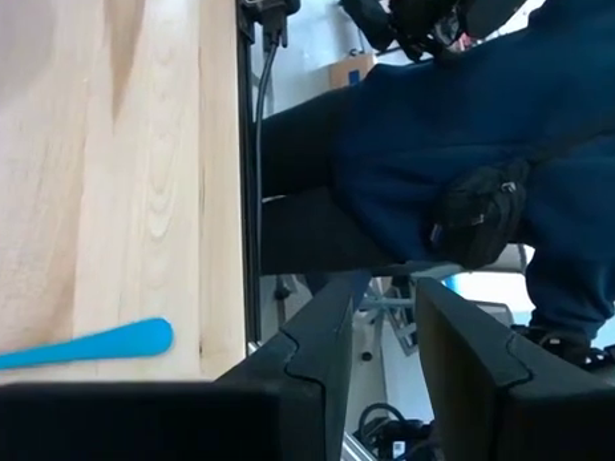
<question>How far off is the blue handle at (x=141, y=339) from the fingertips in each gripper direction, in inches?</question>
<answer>5.0 to the left, then 3.4 down, then 4.2 forward</answer>
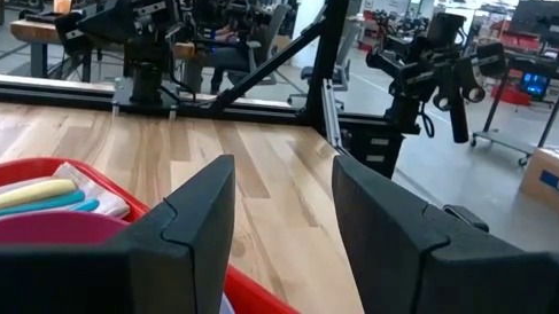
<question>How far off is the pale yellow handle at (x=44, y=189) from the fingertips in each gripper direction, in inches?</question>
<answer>9.6 to the left, then 6.5 down, then 10.2 forward</answer>
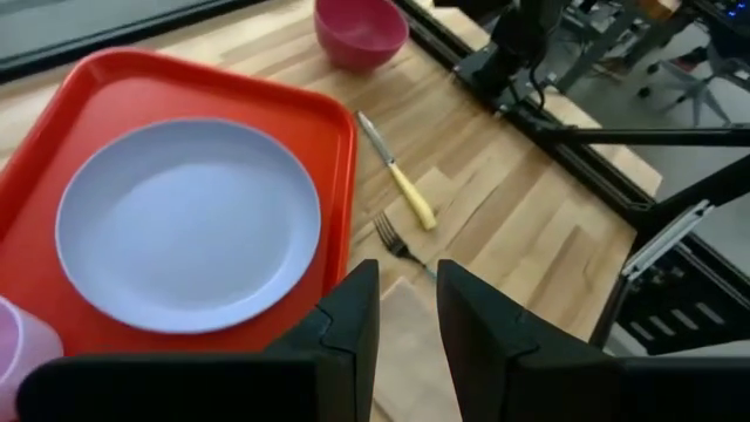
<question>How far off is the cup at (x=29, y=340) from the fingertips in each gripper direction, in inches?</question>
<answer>10.4 to the left, then 4.9 down, then 5.1 forward</answer>
